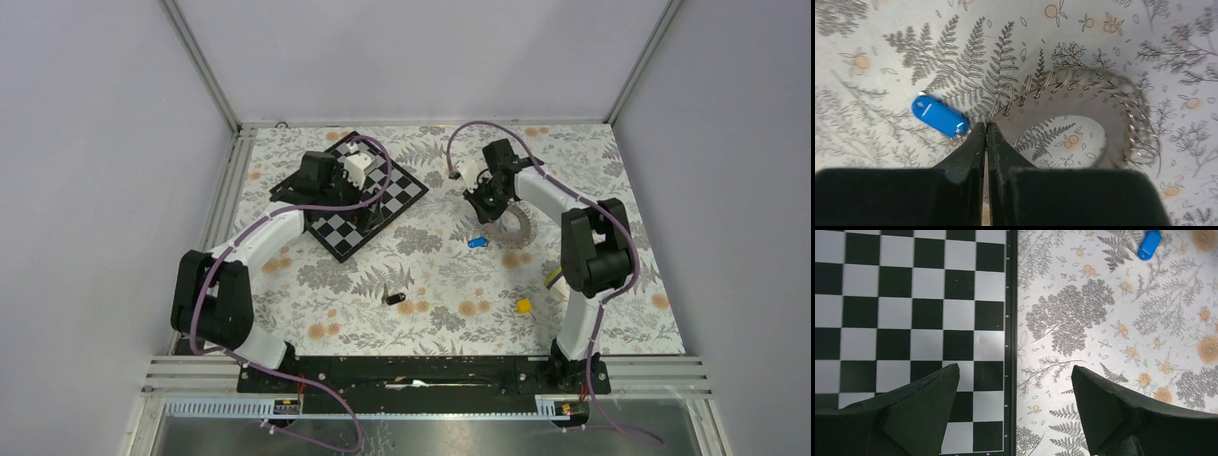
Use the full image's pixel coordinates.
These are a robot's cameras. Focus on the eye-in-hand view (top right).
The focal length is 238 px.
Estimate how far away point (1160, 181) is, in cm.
21.7
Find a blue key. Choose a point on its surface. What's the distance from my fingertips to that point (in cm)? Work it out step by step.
Where the fingertips would meet: pixel (986, 126), depth: about 14.9 cm
Blue key: pixel (939, 116), depth: about 18.4 cm
Forward = object depth - fingertip depth = 18.4 - 14.9 = 3.5 cm
Right of the fingertips: about -3.6 cm
Down from the fingertips: about -0.4 cm
Distance = sqrt(forward^2 + right^2 + down^2) = sqrt(3.5^2 + (-3.6)^2 + (-0.4)^2) = 5.0 cm
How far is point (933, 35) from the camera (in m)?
0.16
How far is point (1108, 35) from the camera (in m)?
0.16
